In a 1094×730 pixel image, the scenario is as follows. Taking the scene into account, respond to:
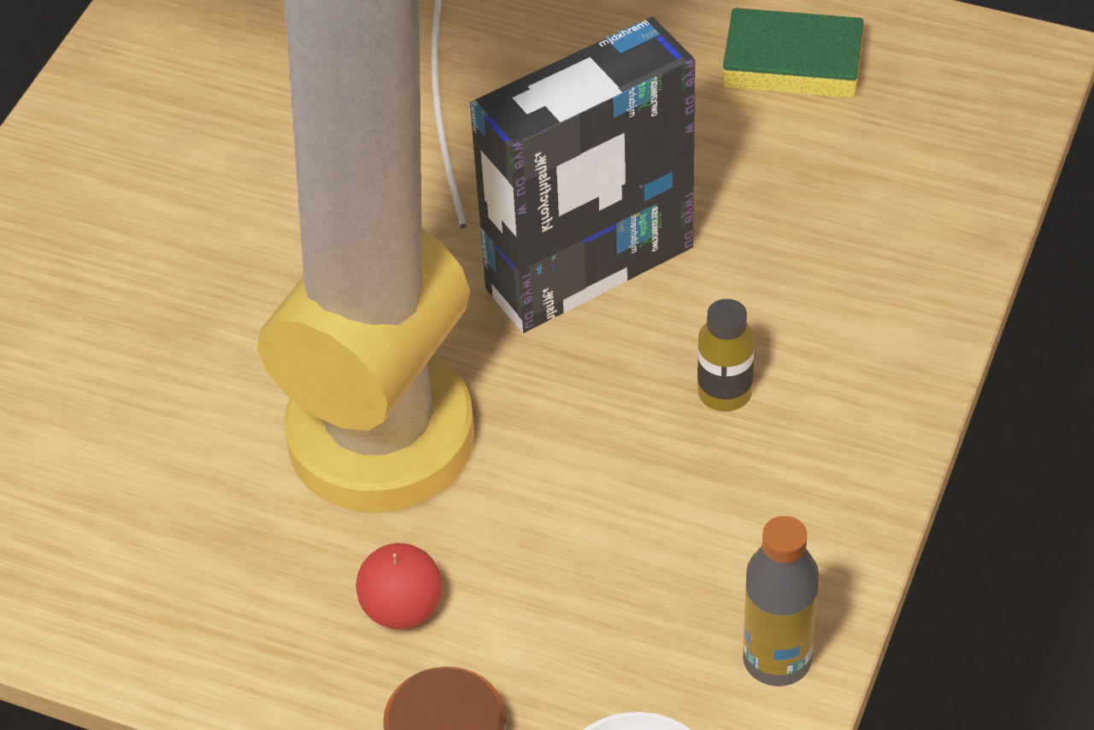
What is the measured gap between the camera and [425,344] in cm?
182.5

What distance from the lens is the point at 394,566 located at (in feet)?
5.946

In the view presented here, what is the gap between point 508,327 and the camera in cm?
202.6

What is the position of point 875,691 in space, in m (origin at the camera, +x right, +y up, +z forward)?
(0.332, -0.330, 2.560)

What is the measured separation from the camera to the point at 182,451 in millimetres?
1959

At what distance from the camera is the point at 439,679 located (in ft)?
5.830

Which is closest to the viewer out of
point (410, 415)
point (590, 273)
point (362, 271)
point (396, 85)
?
point (396, 85)

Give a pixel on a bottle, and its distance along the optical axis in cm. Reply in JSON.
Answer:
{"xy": [726, 356], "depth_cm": 191.4}

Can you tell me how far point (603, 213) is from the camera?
1974mm

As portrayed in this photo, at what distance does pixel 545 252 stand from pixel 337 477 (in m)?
0.243

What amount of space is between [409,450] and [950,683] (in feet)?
2.858

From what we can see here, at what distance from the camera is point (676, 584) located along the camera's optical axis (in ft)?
6.112

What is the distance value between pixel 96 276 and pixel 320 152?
485 millimetres

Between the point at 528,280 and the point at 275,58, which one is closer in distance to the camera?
the point at 528,280

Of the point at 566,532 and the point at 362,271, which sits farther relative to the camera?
the point at 566,532

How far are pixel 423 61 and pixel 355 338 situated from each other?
0.512 meters

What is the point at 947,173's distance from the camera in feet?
6.943

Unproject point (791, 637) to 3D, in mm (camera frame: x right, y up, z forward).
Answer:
(170, -189, 1756)
